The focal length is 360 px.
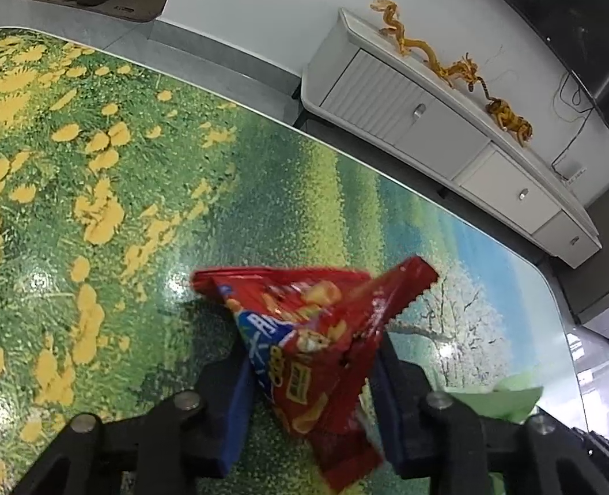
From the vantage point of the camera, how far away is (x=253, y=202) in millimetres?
178

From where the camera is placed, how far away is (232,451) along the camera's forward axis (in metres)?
0.07

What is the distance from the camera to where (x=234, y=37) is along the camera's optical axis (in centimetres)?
112.9

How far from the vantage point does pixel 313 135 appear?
1211 millimetres

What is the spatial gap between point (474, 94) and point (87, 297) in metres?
1.42

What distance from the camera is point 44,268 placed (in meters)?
0.10

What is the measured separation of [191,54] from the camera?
3.813ft

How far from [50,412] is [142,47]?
1339 mm

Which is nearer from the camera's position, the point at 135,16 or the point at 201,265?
the point at 201,265

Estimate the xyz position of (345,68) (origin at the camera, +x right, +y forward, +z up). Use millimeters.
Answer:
(117, 935, 520)

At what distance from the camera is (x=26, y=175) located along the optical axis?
11.8 centimetres

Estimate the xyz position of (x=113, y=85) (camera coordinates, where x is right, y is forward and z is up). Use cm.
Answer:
(-11.6, 17.5, 9.7)

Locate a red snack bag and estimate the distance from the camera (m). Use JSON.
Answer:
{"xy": [313, 342], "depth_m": 0.099}

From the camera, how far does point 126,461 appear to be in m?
0.07

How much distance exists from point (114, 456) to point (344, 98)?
1085 mm

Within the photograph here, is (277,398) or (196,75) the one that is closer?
(277,398)

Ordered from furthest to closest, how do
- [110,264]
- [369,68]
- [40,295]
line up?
1. [369,68]
2. [110,264]
3. [40,295]

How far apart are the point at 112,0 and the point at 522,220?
214.4cm
